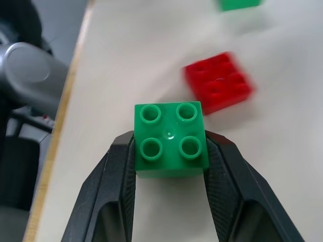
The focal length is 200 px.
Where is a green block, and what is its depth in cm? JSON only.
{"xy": [171, 136], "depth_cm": 8.5}
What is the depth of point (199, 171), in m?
0.083
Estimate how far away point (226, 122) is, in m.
0.112
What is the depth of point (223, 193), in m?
0.066
